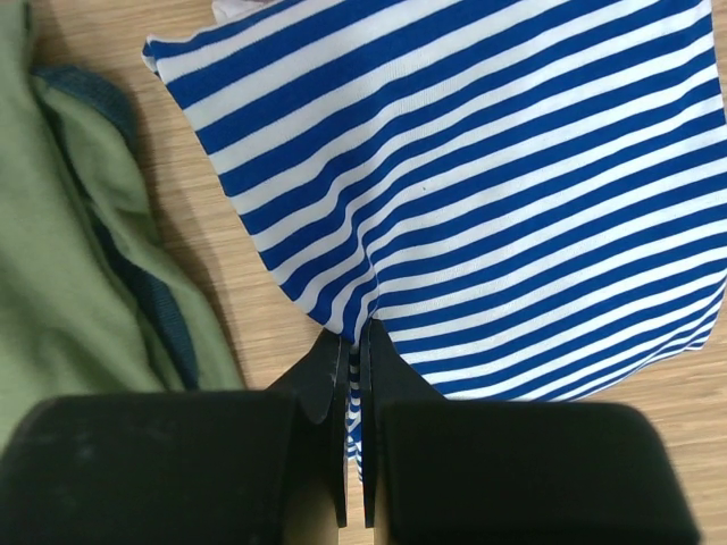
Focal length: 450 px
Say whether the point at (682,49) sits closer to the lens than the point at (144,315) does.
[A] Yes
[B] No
[A] Yes
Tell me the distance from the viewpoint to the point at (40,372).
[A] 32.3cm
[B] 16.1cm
[B] 16.1cm
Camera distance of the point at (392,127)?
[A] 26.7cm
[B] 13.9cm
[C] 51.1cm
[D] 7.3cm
[B] 13.9cm
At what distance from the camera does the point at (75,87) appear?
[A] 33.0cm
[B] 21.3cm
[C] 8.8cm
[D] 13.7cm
[D] 13.7cm
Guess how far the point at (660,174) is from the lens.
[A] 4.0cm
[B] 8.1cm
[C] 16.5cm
[C] 16.5cm
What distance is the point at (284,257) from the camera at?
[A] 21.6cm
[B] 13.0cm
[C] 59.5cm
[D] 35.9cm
[B] 13.0cm
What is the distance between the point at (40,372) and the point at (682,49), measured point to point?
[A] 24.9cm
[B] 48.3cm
[A] 24.9cm
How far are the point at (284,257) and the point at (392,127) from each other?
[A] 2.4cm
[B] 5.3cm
[B] 5.3cm
